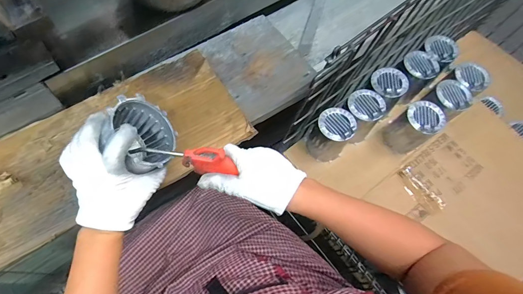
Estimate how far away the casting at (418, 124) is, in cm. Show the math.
Endpoints: (385, 145), (440, 107)
Real size ≈ 16.5 cm
Size in the image = √((440 - 385)² + (145 - 107)²) = 67 px
Focal length ≈ 300 px
Depth = focal length × real size / size in the image = 300 × 16.5 / 67 = 73.9 cm
